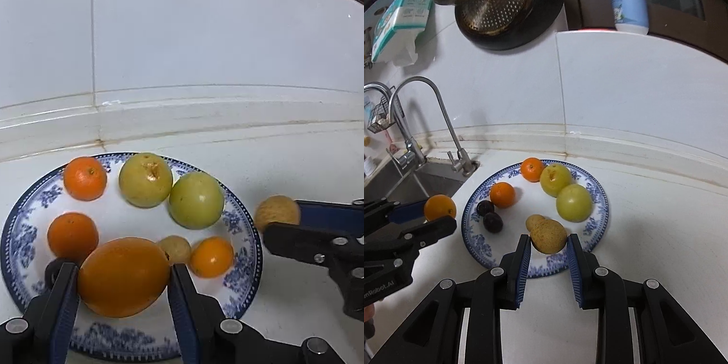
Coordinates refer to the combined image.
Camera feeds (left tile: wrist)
depth at the surface at [27, 131] (inches)	11.3
d(the surface at [191, 348], the orange at [123, 277]) (inches)	1.5
the orange at [123, 277] camera distance (inches)	3.9
